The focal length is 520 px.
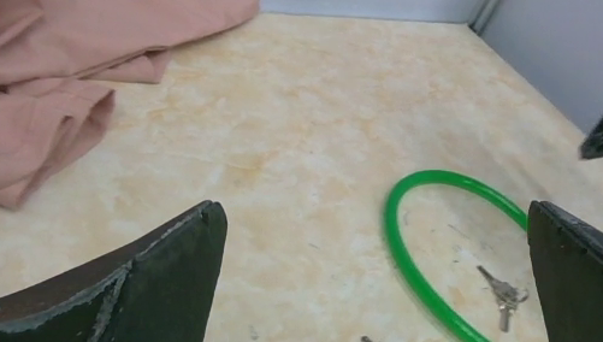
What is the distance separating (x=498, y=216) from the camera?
51.5cm

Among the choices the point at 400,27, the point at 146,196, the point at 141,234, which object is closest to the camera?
the point at 141,234

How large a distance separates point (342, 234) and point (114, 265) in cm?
34.0

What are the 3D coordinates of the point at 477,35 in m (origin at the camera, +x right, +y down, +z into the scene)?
(0.330, -0.254, 0.933)

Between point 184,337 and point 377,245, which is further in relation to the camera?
point 377,245

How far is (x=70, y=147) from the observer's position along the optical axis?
0.404 metres

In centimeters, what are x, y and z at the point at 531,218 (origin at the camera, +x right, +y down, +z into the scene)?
(6.4, 1.3, 13.8)

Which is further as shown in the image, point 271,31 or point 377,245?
point 271,31

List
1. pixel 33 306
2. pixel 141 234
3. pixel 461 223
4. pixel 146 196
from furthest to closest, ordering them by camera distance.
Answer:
1. pixel 461 223
2. pixel 146 196
3. pixel 141 234
4. pixel 33 306

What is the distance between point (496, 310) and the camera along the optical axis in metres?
0.423

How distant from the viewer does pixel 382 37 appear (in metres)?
0.728

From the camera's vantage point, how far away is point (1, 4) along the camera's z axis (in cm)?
39.2

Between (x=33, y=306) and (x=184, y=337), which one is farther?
(x=184, y=337)

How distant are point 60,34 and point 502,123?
0.509 meters

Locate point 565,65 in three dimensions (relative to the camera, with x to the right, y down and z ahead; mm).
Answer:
(438, -175, 806)

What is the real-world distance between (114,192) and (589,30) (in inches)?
28.81

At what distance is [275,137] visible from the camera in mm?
495

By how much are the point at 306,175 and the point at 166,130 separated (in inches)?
4.89

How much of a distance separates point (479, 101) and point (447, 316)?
383 mm

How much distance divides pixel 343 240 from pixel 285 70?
23.5cm

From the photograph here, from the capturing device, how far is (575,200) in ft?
1.915

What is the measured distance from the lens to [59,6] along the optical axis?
0.462 m

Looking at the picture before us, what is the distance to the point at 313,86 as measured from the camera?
0.579 metres
